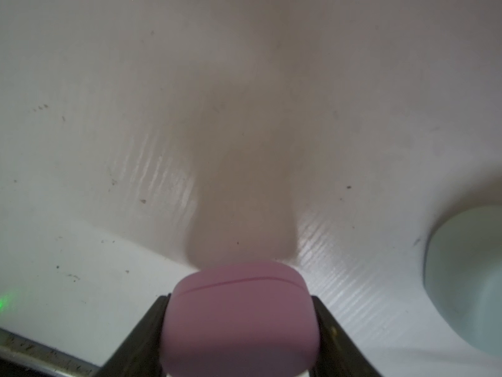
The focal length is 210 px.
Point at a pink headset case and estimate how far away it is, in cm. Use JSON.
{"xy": [240, 327], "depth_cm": 6.6}
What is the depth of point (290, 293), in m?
0.073
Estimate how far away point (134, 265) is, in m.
0.117
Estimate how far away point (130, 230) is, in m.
0.108
